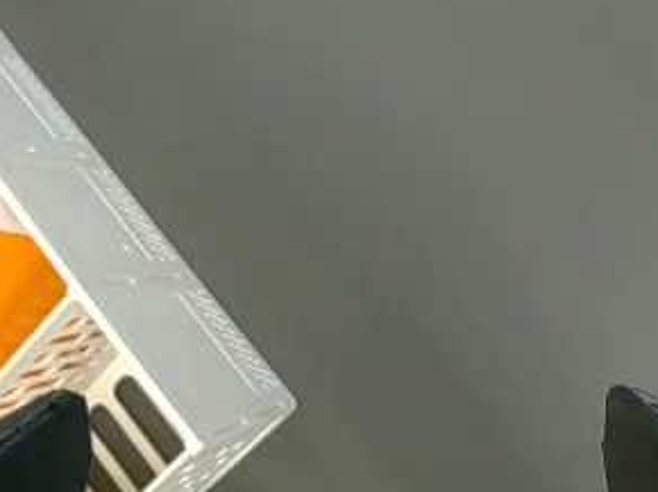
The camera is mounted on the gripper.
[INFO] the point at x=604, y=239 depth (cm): 36.5
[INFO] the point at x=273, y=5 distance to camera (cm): 42.0
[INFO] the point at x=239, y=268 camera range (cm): 43.0
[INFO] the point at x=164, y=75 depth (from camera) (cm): 44.3
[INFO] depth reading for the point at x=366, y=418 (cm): 40.6
